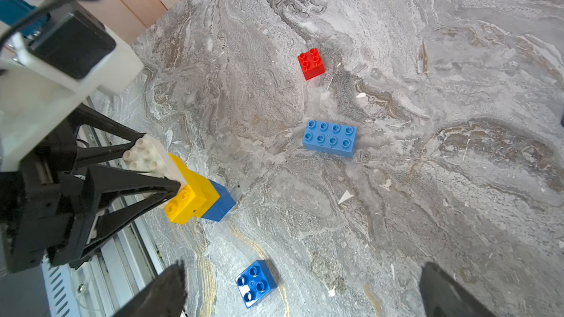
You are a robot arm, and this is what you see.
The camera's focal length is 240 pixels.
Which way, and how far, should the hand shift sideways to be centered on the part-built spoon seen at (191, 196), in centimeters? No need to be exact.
11 centimeters left
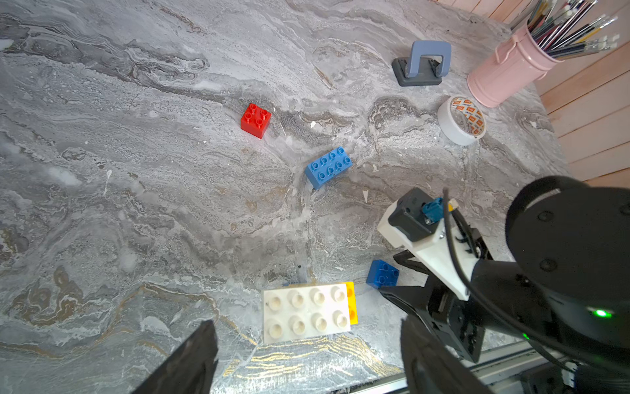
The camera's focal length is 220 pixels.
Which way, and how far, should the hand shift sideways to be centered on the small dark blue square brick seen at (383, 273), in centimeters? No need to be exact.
9 centimeters right
